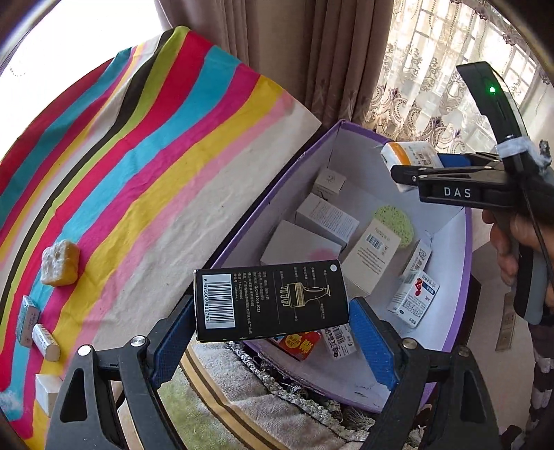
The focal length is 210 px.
**Question:** Does the black box at column 256, row 302 fit in 2 cm of space side to side?
**Answer:** No.

**Question:** distance from camera to the black box at column 256, row 302 in centimeters?
**Answer:** 10.3

**Question:** Say how far the black box at column 256, row 302 is from the striped cloth at column 145, row 163. (Unit: centimeters)
**Answer:** 25.6

